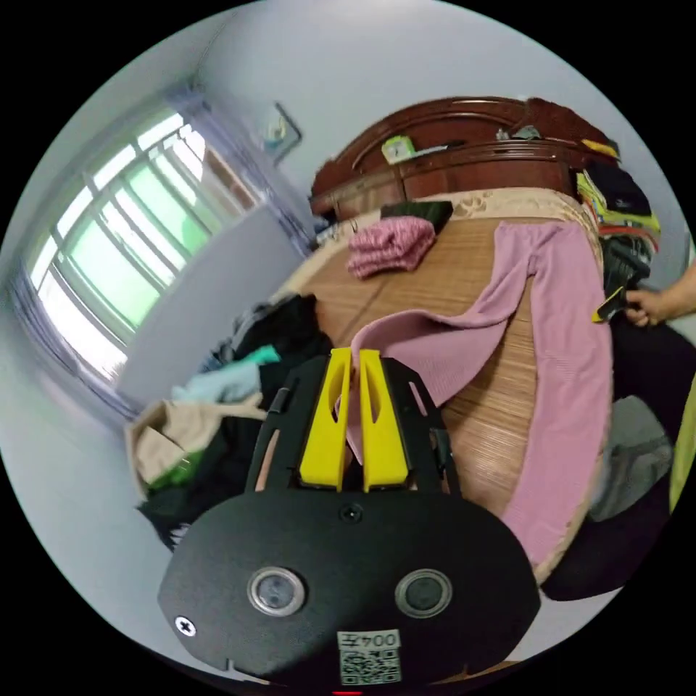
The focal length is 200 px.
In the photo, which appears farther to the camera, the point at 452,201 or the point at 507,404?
the point at 452,201

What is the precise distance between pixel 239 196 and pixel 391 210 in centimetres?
259.1

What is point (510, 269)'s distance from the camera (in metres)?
0.631

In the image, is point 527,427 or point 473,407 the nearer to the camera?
point 527,427

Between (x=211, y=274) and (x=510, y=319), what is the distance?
3.068m

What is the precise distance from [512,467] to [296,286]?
1750 mm

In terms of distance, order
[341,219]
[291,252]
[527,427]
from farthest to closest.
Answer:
1. [291,252]
2. [341,219]
3. [527,427]

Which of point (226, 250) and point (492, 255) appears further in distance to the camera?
point (226, 250)

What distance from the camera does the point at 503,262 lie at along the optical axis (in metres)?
0.669

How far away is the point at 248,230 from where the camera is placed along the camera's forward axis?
7.927ft

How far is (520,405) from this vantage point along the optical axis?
15.57 inches

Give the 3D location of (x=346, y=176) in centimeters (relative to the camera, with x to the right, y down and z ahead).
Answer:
(-3.4, -204.1, 180.3)

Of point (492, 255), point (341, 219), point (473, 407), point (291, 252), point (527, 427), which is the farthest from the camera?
point (291, 252)

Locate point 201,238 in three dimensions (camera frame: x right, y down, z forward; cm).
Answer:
(-211.4, -165.8, 214.8)

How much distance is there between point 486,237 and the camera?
854 mm

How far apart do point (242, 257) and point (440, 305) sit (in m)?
2.799

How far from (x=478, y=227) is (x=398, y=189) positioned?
949 mm

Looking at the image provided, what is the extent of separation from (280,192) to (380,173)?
188.4 centimetres

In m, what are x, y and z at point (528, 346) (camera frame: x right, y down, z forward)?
(0.522, -0.024, 0.460)

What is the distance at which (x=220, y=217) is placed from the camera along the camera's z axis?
2.249m

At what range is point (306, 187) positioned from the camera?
2.383 m

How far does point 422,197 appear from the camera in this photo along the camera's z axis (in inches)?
53.28

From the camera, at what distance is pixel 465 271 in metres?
0.782
